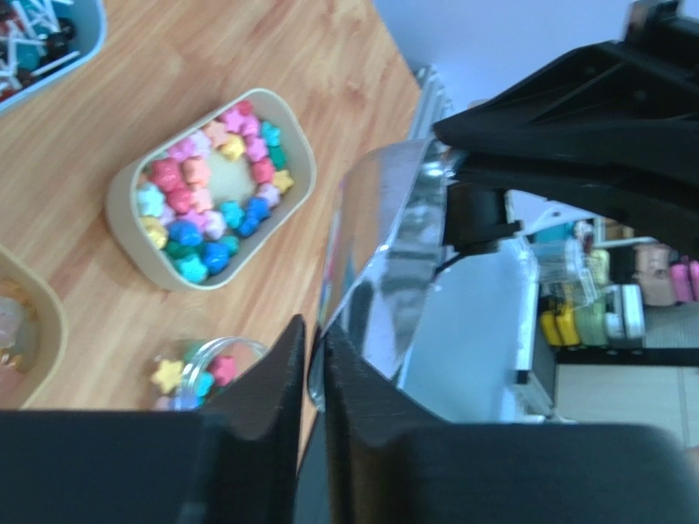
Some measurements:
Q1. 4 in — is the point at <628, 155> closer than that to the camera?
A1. No.

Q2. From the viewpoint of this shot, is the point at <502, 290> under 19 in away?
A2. No.

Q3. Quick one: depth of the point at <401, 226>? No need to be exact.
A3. 6 in.

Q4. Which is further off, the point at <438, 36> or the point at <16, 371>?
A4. The point at <438, 36>.

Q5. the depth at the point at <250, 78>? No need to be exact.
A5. 17 in.

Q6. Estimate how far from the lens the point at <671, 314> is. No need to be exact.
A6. 155 in.

